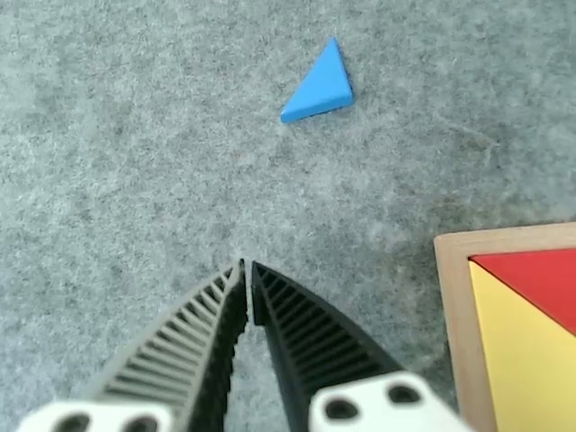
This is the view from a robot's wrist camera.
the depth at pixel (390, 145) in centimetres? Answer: ~17.2 cm
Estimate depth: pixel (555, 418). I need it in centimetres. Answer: ~13.4 cm
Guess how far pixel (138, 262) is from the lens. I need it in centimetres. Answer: ~18.2 cm
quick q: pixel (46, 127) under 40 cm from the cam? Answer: Yes
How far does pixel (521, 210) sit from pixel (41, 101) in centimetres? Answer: ~23.3 cm
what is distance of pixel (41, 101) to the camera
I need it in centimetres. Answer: ~21.4 cm
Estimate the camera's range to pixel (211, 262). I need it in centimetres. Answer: ~17.6 cm
